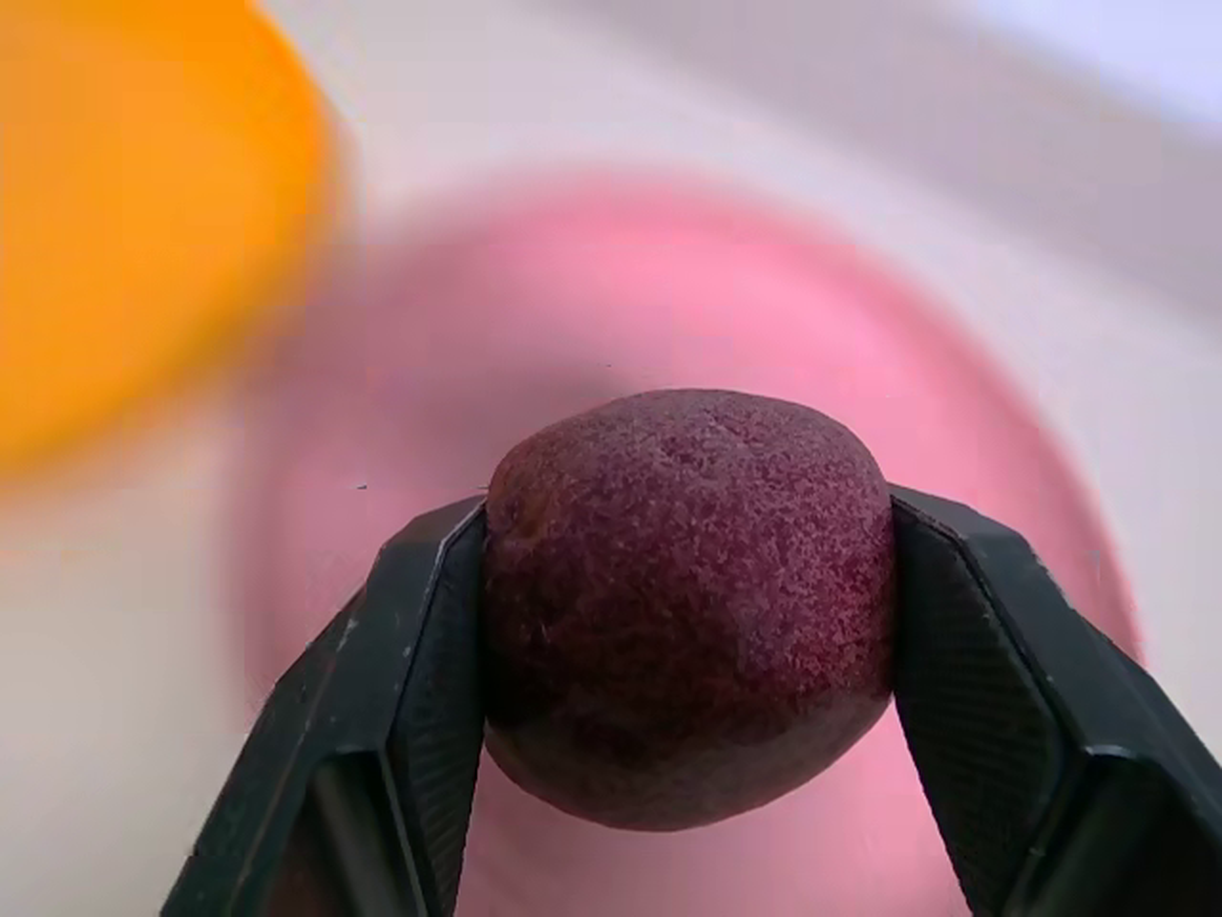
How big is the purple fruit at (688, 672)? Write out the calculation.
Actual size ≈ 5.0 cm
Edge pixels: (688, 390), (688, 826)
Size in pixels = 826 - 390 = 436 px
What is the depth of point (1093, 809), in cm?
5.9
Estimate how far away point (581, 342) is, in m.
0.20
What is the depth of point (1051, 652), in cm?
6.3
